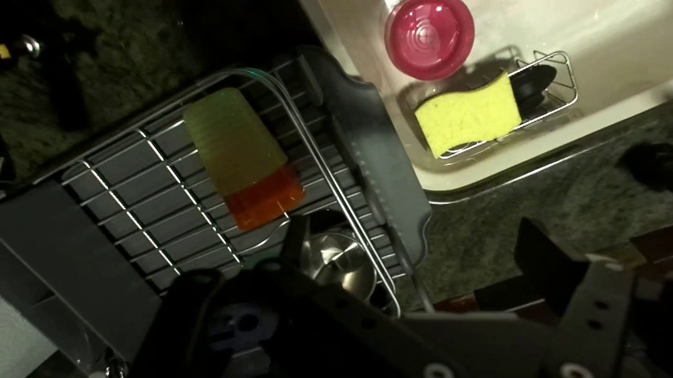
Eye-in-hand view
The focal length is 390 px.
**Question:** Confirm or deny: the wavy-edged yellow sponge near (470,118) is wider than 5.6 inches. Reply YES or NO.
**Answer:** NO

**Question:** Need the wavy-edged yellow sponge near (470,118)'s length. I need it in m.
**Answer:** 0.114 metres

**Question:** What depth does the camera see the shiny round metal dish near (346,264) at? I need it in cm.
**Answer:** 43.5 centimetres

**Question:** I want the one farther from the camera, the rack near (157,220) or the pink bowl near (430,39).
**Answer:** the pink bowl

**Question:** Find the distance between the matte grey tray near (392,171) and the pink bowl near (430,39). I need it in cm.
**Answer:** 26.8 centimetres

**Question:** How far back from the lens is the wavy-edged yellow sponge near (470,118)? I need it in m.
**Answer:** 0.475 metres

